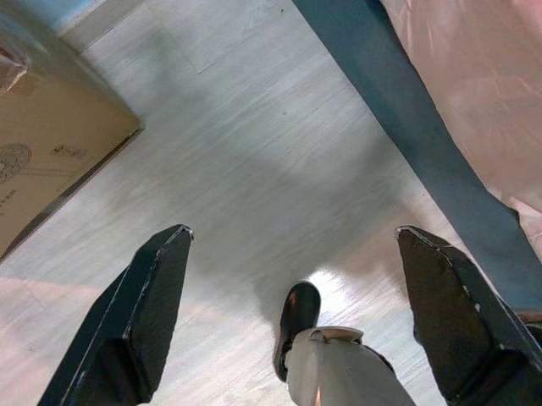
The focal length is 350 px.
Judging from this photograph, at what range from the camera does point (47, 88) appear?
1.210ft

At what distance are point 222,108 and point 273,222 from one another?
240mm

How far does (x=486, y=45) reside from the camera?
0.342 meters

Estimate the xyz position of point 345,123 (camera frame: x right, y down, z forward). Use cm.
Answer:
(13.8, -14.9, 65.6)

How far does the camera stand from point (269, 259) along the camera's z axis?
663 millimetres

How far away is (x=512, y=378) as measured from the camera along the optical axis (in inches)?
2.56

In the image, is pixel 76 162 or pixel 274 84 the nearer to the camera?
pixel 76 162

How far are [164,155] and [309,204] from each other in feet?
0.967

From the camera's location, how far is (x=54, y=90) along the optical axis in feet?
1.245

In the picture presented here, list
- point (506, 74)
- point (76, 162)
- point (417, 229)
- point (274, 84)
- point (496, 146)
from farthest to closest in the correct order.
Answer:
1. point (274, 84)
2. point (76, 162)
3. point (496, 146)
4. point (506, 74)
5. point (417, 229)

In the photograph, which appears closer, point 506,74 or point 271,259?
point 506,74

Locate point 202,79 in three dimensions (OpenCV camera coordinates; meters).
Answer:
(-0.135, -0.235, 0.661)

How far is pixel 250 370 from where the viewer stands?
26.07 inches

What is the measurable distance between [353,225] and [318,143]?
6.79 inches

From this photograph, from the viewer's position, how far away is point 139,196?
66.1 centimetres

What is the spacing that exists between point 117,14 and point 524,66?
64.3 cm

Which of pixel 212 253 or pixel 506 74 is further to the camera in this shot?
pixel 212 253

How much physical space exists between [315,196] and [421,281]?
1.881ft

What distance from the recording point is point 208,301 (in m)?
0.659

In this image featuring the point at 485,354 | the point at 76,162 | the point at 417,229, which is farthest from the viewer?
the point at 76,162

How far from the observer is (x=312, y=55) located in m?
0.656

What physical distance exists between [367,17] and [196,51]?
33.1 centimetres

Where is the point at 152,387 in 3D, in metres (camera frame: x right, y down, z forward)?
(-0.027, 0.043, 0.078)
